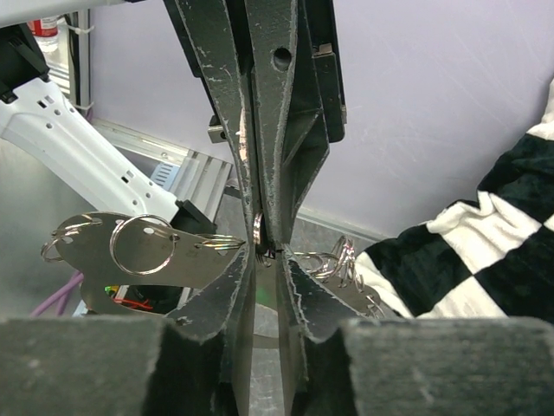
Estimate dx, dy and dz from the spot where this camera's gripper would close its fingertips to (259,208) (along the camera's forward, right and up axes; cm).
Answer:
(0.5, -0.3, 1.7)

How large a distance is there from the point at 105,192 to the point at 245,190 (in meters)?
0.284

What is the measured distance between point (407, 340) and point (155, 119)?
0.734 metres

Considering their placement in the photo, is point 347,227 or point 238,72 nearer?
point 238,72

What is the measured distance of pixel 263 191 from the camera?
153mm

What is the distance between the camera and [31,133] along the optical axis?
0.349 meters

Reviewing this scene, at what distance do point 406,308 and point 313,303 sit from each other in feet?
1.969

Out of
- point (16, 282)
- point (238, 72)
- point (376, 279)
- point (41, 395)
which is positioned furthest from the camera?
point (376, 279)

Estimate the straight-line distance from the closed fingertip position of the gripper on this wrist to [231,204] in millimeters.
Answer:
542

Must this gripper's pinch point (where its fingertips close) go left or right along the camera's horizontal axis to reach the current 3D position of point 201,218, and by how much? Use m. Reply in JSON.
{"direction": "left", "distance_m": 0.087}

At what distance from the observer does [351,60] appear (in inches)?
23.42

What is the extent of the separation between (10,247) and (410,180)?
671 mm

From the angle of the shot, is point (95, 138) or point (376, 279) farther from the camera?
point (376, 279)

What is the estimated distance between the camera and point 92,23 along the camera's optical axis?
594 millimetres

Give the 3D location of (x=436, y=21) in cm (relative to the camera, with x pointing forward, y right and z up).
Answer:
(54.6, 23.2, 27.1)

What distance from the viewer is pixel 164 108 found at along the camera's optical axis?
0.687 m

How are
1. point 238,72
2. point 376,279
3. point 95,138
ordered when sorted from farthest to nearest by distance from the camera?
point 376,279 → point 95,138 → point 238,72

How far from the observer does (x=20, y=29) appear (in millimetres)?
341

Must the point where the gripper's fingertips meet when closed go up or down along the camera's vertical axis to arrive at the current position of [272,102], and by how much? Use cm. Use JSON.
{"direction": "up", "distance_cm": 6.0}

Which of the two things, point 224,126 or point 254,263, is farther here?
point 224,126

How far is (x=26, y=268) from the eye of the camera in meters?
0.474

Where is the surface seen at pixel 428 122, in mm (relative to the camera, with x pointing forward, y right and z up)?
(650, 262, 147)

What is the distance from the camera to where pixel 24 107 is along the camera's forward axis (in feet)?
1.110

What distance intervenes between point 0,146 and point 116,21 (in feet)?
0.902

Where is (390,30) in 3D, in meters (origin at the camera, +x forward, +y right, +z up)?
(0.560, 0.170, 0.264)

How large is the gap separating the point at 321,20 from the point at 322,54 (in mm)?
16

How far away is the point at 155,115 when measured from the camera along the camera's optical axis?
0.698 metres
